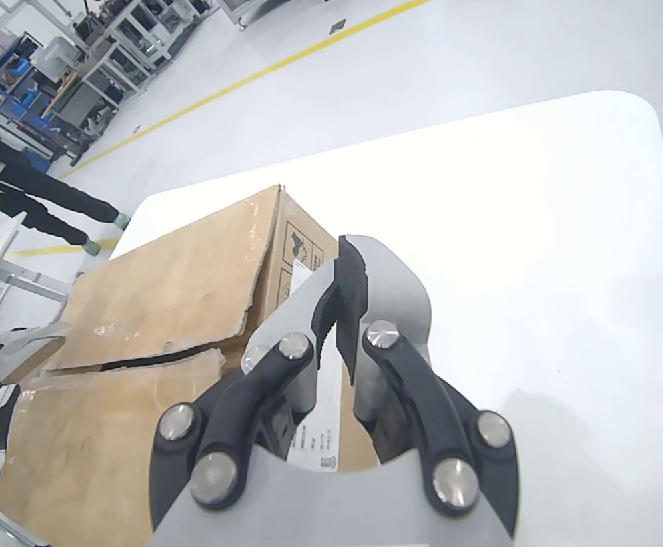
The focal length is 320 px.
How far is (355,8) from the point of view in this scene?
2.033 metres

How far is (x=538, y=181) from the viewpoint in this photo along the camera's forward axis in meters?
0.289

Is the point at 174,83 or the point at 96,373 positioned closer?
the point at 96,373

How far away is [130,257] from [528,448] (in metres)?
0.383

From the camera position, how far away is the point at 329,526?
0.173ft

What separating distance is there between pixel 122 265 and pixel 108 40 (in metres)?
5.408

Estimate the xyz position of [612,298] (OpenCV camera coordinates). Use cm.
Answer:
(21.0, 2.0, 22.3)

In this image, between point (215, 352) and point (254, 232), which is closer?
point (215, 352)

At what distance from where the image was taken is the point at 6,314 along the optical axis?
3078 millimetres

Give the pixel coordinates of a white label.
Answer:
(322, 428)

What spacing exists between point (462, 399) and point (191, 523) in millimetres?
60

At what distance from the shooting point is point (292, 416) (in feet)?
0.285

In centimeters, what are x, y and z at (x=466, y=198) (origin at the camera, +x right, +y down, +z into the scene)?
(13.9, -7.8, 32.5)

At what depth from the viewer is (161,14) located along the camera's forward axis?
3.968 metres

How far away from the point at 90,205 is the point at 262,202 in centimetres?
248.5

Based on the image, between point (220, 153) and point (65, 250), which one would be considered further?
point (65, 250)

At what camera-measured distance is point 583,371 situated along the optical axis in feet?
0.714

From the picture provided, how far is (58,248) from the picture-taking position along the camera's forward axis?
297.8cm
